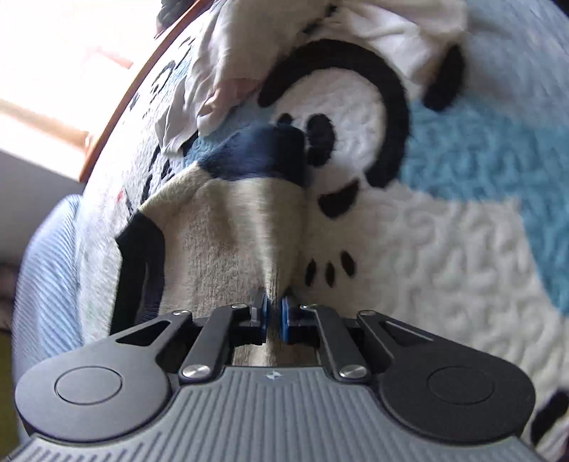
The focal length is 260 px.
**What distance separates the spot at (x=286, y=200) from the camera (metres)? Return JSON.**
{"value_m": 0.142}

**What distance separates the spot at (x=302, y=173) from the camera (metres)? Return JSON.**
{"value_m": 0.157}

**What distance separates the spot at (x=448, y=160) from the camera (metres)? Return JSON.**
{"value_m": 0.105}

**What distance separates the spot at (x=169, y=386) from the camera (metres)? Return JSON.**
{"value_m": 0.050}

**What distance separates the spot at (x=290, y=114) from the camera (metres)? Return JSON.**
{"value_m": 0.185}

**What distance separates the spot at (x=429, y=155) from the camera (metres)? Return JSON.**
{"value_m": 0.112}

